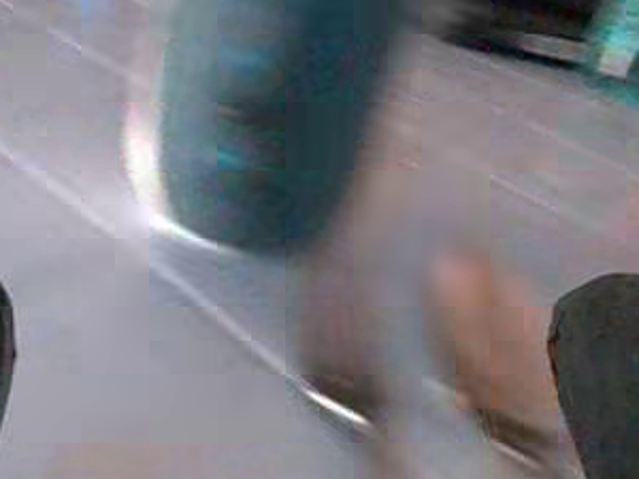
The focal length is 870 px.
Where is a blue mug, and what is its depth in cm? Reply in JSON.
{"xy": [286, 18], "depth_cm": 22.4}
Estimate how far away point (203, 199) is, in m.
0.257
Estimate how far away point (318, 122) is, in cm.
23.8
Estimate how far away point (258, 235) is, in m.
0.261
